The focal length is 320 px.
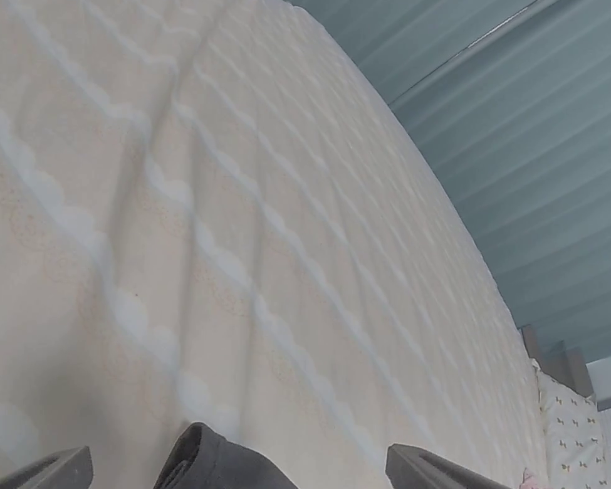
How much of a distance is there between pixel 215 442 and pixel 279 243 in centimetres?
16.2

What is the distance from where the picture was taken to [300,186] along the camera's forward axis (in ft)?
1.107

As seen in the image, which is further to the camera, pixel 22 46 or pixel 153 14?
pixel 153 14

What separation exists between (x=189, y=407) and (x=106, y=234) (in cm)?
9.8

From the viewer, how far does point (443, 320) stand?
1.628 ft

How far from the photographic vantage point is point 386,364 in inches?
12.13

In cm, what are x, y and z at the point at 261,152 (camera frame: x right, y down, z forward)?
(-4.1, -9.0, 31.4)

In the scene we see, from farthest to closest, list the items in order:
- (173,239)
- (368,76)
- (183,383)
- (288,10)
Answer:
1. (368,76)
2. (288,10)
3. (173,239)
4. (183,383)

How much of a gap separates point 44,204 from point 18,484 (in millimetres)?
135

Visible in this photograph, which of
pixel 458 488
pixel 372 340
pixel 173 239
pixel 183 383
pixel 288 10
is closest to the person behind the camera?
pixel 458 488

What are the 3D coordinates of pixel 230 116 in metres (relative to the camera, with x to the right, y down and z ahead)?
(-0.070, -0.127, 0.309)

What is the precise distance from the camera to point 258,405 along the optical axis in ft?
0.578

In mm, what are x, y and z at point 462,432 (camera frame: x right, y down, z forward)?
(227, 246, 391)

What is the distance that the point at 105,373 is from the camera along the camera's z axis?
0.118 metres

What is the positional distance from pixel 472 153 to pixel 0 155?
1557 millimetres

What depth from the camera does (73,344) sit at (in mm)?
112

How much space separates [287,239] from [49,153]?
0.186 m

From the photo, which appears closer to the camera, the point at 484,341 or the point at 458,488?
the point at 458,488

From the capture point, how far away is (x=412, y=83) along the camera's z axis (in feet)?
4.358

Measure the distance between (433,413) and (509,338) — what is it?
2.747 ft

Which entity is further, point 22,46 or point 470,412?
point 470,412

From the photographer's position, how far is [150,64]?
24.4cm

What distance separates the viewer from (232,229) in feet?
0.748
